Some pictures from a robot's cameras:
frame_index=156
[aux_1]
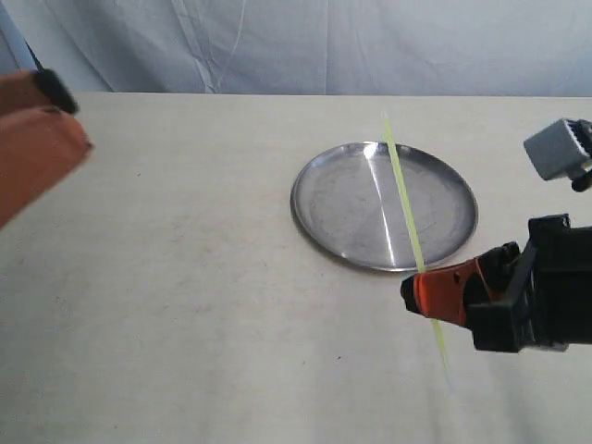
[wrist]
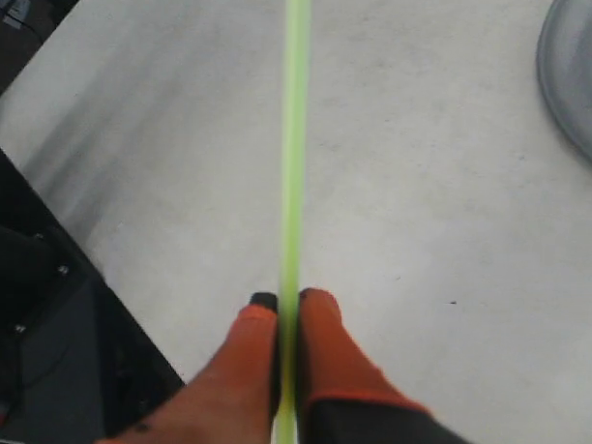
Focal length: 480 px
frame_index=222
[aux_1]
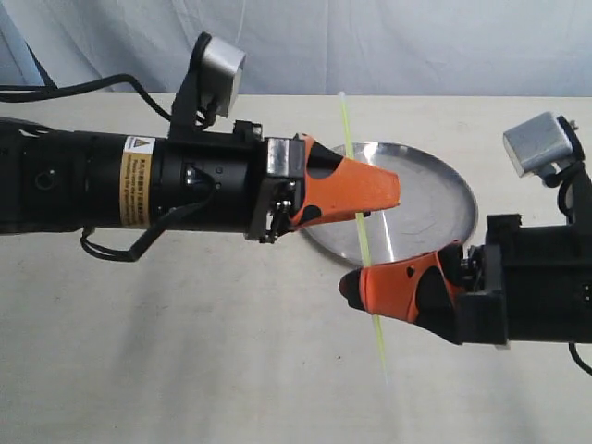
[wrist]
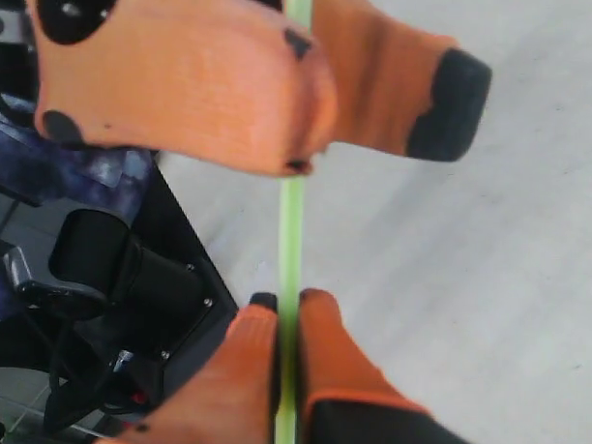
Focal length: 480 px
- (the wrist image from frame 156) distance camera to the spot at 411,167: 36 cm.
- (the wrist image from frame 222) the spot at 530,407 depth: 28 cm.
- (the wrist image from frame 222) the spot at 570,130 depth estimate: 36 cm.
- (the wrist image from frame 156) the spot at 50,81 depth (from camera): 74 cm.
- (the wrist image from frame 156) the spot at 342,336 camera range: 9 cm.
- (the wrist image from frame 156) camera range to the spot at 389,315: 32 cm.
